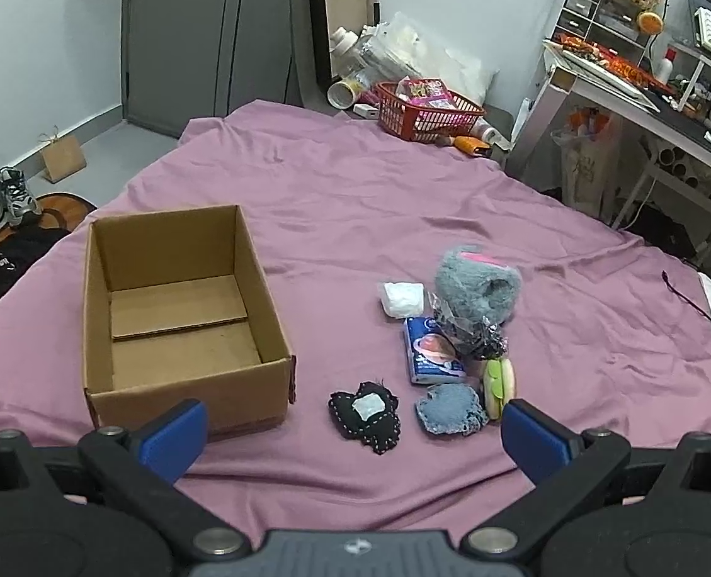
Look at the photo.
* **nearer the camera, the spot at pixel <119, 4> or the spot at pixel <373, 350>:** spot at pixel <373, 350>
* **farther from lens, the spot at pixel <362, 103> or the spot at pixel <300, 370>:** spot at pixel <362, 103>
* **range to the spot at pixel <637, 208> (inches):** 42
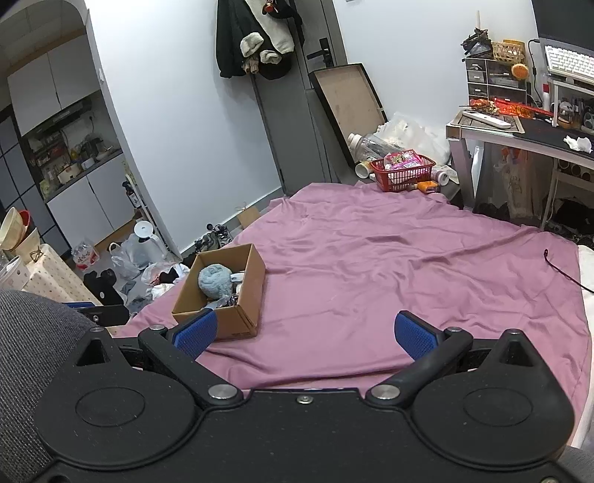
* **nearer the camera, the spot at pixel <180, 93> or the spot at pixel <473, 77>:** spot at pixel <473, 77>
* **farther from lens, the spot at pixel <117, 268> or the spot at pixel <425, 116>:** spot at pixel <117, 268>
* **range to the spot at pixel <376, 135> (inches):** 40
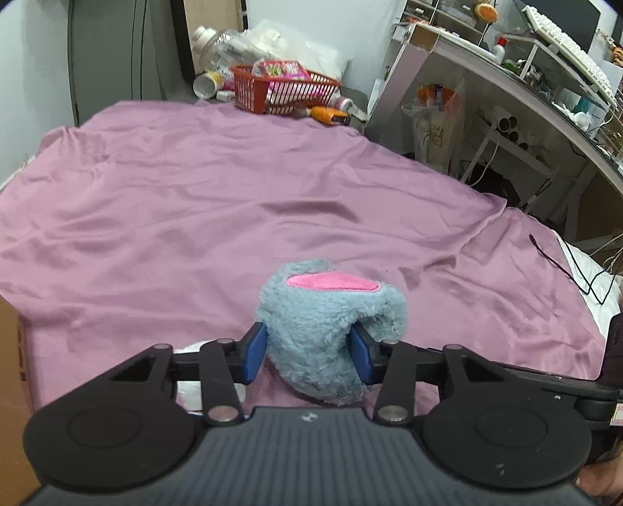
* **nearer the camera, the spot at pixel <91, 290> or the spot at pixel <524, 188>:** spot at pixel <91, 290>
* **farther from lens, the spot at pixel <136, 460> or the spot at pixel <192, 253>:** spot at pixel <192, 253>
* **range to the spot at pixel <283, 192> (inches):** 12
